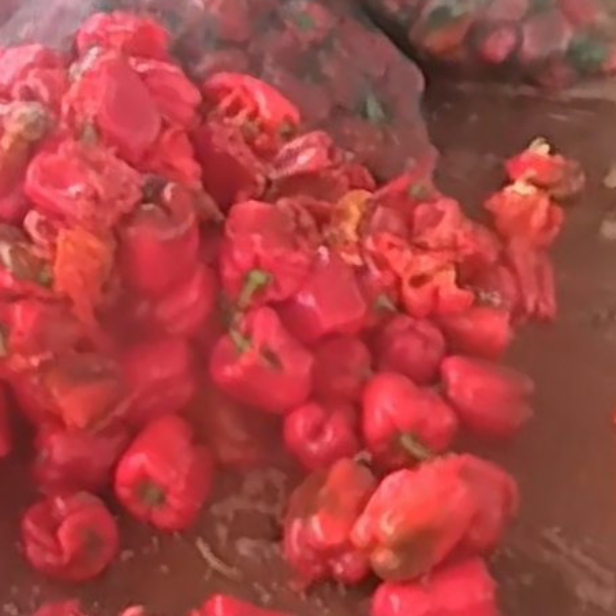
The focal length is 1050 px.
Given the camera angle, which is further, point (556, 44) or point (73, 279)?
point (556, 44)

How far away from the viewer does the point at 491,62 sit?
1.814 m

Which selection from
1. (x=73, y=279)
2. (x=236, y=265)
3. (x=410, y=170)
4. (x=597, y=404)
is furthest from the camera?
(x=410, y=170)

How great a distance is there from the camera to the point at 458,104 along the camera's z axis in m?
1.850

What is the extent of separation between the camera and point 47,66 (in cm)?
134.2

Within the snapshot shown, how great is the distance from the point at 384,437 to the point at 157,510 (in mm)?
261

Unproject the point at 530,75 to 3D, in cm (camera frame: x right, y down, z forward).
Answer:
(37.7, -40.0, 186.2)

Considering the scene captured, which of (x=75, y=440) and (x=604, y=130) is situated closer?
(x=75, y=440)

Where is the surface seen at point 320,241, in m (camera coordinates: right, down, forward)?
(0.014, -0.083, 1.309)

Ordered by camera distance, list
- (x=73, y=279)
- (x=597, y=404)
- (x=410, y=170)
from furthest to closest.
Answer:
(x=410, y=170), (x=597, y=404), (x=73, y=279)

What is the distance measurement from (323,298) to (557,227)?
0.454 metres

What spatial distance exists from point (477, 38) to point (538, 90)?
0.555ft

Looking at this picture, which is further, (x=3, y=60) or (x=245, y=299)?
(x=3, y=60)

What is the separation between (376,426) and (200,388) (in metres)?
0.198

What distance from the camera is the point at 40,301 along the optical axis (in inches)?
41.63

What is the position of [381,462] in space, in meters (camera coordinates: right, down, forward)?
(0.079, 0.170, 1.181)

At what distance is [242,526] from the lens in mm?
1114

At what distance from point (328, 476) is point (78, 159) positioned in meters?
0.424

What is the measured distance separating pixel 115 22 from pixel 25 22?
27.0 centimetres

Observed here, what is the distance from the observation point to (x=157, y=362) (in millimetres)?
1146

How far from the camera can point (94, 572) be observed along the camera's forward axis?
104.3 centimetres

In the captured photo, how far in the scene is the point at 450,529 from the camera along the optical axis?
1048 millimetres

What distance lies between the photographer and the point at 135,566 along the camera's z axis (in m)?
1.080
